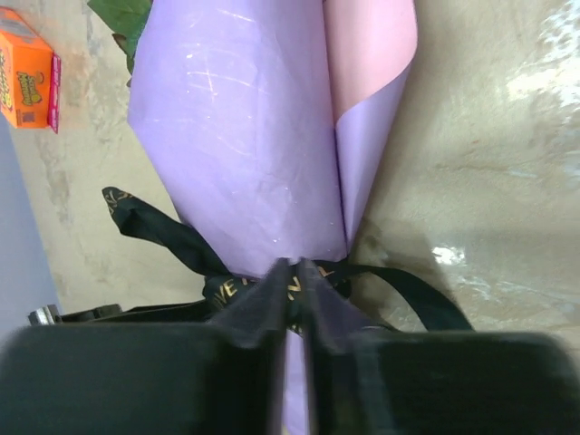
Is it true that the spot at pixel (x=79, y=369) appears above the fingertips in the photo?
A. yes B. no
B
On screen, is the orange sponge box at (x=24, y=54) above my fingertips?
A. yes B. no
A
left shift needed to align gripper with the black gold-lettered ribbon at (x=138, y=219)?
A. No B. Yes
B
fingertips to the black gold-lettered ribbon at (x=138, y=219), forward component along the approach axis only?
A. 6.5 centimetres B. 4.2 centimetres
A
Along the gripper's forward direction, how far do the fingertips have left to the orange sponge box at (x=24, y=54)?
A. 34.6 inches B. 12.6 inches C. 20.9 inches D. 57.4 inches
B
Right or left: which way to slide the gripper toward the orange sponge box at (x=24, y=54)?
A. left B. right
A
